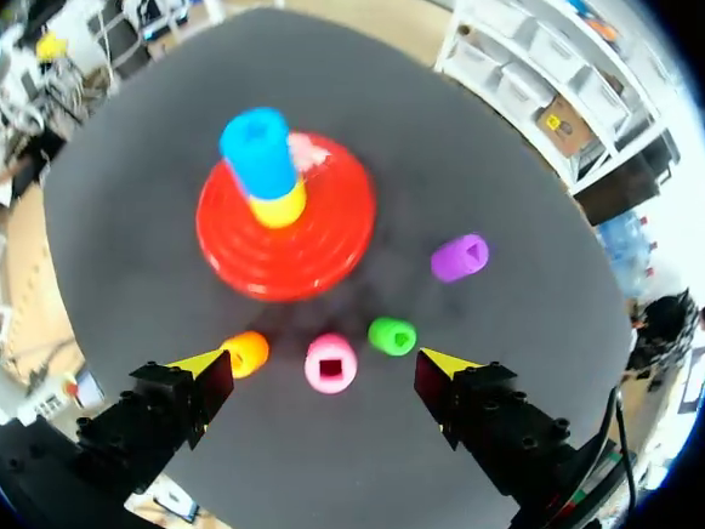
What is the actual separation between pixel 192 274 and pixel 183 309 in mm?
38

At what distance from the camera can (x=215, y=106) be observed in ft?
0.880

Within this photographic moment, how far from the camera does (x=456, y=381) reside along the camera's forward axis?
7.4 cm

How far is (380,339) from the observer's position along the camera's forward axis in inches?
7.53

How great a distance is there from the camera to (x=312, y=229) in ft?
0.722

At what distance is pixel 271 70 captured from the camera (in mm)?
288

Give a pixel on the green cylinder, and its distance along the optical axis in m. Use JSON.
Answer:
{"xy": [392, 335], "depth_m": 0.177}

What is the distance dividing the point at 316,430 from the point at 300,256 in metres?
0.165

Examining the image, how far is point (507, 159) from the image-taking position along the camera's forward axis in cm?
28.4

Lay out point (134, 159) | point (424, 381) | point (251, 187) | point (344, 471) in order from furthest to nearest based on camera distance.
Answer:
1. point (134, 159)
2. point (344, 471)
3. point (251, 187)
4. point (424, 381)

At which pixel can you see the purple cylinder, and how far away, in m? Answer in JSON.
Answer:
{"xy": [459, 257], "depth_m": 0.199}

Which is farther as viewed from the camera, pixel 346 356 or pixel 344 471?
pixel 344 471

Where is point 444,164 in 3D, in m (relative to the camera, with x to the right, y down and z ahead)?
(0.109, -0.116, 0.271)

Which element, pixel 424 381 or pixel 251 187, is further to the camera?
pixel 251 187

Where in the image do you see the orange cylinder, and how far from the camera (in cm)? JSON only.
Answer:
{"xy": [244, 351], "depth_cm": 16.7}

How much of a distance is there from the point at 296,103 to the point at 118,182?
27.8 centimetres

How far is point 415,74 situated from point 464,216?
240mm

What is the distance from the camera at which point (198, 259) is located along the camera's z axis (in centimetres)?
22.7

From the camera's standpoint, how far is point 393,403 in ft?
0.712

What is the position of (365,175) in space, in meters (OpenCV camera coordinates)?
(0.014, -0.086, 0.237)
